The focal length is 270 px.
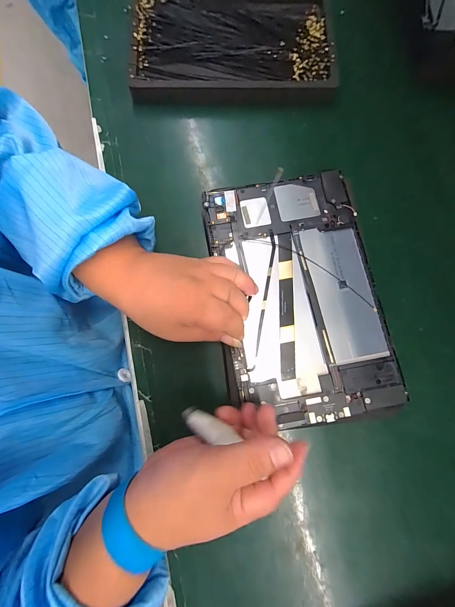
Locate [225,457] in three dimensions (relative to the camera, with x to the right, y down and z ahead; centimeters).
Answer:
(-0.1, 9.2, 15.9)

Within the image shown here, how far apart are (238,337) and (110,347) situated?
0.154 meters

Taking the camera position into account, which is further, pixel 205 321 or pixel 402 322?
pixel 402 322

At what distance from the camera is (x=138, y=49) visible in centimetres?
33.4

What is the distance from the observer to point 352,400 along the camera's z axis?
238mm

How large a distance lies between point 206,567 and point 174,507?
150mm

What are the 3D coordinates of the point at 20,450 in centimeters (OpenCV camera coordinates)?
(-15.5, 11.1, 19.9)

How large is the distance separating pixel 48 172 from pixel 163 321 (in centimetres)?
13.7

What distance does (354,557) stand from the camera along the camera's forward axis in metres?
0.241

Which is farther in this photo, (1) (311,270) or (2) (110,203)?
(1) (311,270)

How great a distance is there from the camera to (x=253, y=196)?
28.4 cm

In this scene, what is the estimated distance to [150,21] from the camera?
1.106 ft

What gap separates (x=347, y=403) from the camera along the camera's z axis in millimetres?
238

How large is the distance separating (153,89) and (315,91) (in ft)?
0.625

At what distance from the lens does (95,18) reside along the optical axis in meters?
0.371

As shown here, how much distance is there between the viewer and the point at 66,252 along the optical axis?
19.8cm

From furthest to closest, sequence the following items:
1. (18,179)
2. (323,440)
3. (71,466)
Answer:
(323,440)
(71,466)
(18,179)

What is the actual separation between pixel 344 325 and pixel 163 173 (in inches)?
10.51

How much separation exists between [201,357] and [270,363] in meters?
0.075

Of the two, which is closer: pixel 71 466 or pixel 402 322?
pixel 71 466

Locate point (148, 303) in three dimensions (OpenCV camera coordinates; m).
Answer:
(-0.062, 0.000, 0.213)

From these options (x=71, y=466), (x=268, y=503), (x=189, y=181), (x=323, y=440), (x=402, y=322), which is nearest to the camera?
(x=268, y=503)

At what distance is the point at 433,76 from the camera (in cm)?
33.4
